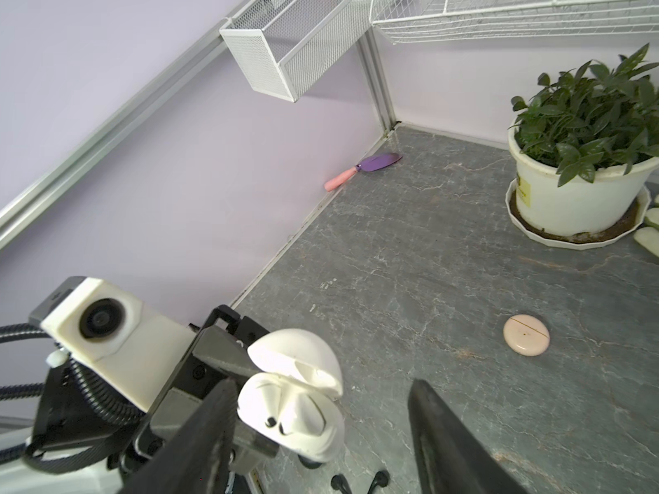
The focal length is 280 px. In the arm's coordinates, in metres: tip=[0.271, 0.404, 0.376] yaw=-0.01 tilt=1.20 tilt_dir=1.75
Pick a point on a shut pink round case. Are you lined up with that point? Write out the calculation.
Shut pink round case: at (526, 334)
Going straight down, the gripper lands at: (445, 457)
Offset right in the picture ~ 0.135 m
Offset up in the picture ~ 0.115 m
Picture right, in the arm's axes = (cos(yaw), sin(yaw)) = (cos(-0.01), sin(-0.01)) = (1.000, -0.010)
Picture up, in the arm's axes = (-sin(yaw), cos(yaw)) = (0.010, 1.000)
Move = offset right * picture right + offset up * picture up = 0.135 * (1.000, -0.010) + 0.115 * (0.010, 1.000) = (0.136, 0.114) m
Target = tip + move = (0.271, 0.404) + (0.136, 0.114) = (0.407, 0.518) m
Length of the move = sqrt(0.136**2 + 0.114**2) = 0.177 m
Lined up (within 0.02 m)? 0.177 >= 0.02, so no
